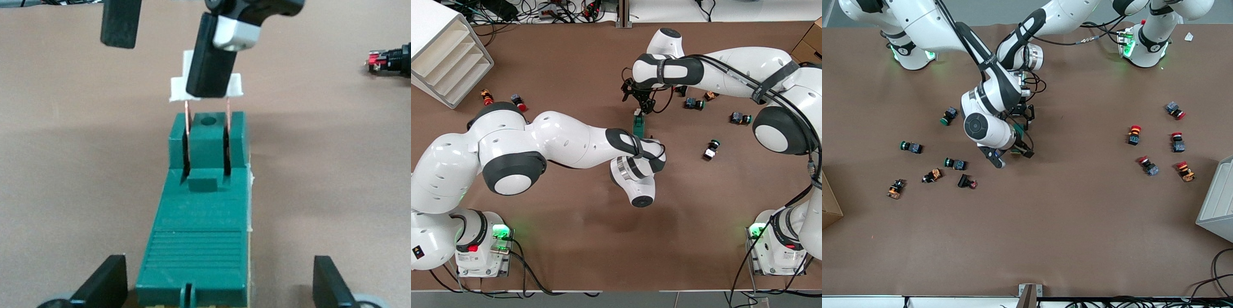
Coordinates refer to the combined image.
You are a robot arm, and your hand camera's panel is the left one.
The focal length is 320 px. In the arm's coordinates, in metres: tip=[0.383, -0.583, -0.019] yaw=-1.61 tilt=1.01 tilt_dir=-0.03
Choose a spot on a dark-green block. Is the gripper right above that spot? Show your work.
Dark-green block: pixel (199, 233)
Spot straight below the gripper: (219, 274)
Offset right in the picture ~ -0.005 m
Offset up in the picture ~ -0.006 m (as if seen from straight overhead; perspective puts the point's pixel above the landing spot)
Picture right, in the arm's axes = (cos(yaw), sin(yaw)) = (cos(-1.61), sin(-1.61)) = (-0.039, -0.999)
Picture up, in the arm's axes = (-sin(yaw), cos(yaw)) = (0.999, -0.039)
Move = offset right * picture right + offset up * picture up = -0.005 * (-0.039, -0.999) + (-0.006) * (0.999, -0.039) = (-0.006, 0.005) m
Goal = tip + move = (0.383, -0.583) + (-0.006, 0.005) = (0.377, -0.578) m
Distance to move = sqrt((-0.006)**2 + 0.005**2) = 0.008 m
Lined up (within 0.02 m)? 0.008 < 0.02, so yes
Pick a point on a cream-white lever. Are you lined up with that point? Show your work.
Cream-white lever: pixel (234, 86)
Spot straight below the gripper: (219, 274)
Offset right in the picture ~ 0.011 m
Offset up in the picture ~ 0.068 m
Picture right, in the arm's axes = (cos(yaw), sin(yaw)) = (cos(-1.61), sin(-1.61)) = (-0.039, -0.999)
Picture up, in the arm's axes = (-sin(yaw), cos(yaw)) = (0.999, -0.039)
Move = offset right * picture right + offset up * picture up = 0.011 * (-0.039, -0.999) + 0.068 * (0.999, -0.039) = (0.068, -0.014) m
Goal = tip + move = (0.383, -0.583) + (0.068, -0.014) = (0.451, -0.597) m
Distance to move = sqrt(0.068**2 + (-0.014)**2) = 0.069 m
Lined up (within 0.02 m)? 0.069 >= 0.02, so no
